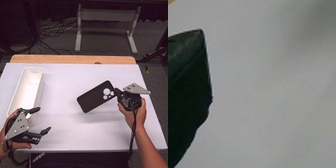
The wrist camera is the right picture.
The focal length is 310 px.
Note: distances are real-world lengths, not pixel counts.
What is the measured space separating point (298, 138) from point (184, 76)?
0.534 feet

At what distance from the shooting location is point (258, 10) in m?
0.401

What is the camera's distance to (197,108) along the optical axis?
3.80 inches

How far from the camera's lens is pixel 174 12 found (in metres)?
0.488

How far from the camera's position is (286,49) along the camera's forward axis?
0.321 metres

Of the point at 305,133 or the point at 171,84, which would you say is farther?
the point at 305,133

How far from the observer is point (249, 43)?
0.354 m

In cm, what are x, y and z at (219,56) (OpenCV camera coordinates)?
(-3.4, -3.1, 35.7)

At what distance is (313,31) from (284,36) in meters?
0.034

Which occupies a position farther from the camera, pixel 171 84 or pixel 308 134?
pixel 308 134

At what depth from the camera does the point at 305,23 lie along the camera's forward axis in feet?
1.119

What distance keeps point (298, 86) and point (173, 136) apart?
7.89 inches

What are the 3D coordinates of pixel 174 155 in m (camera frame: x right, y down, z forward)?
(-0.019, 0.018, 0.086)

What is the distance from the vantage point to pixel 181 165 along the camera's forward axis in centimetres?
26.4

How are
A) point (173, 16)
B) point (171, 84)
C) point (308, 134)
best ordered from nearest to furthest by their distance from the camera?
point (171, 84) → point (308, 134) → point (173, 16)

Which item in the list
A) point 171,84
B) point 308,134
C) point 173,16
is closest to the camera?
point 171,84

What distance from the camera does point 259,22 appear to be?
380 mm

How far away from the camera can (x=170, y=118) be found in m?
0.083

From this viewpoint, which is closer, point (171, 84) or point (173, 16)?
point (171, 84)

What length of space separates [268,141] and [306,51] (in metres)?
0.105

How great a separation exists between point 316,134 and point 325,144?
12mm

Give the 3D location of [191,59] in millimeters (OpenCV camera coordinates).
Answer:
(-17, -7, 93)

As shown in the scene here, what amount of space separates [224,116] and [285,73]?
2.66 inches
